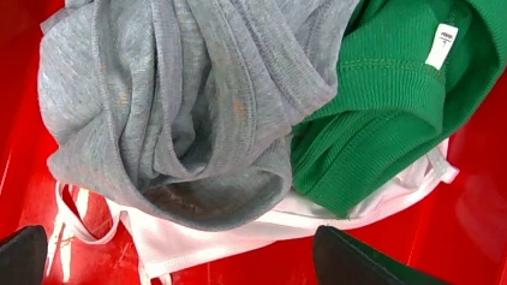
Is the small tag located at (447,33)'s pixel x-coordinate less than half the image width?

No

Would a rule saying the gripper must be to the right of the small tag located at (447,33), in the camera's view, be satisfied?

No

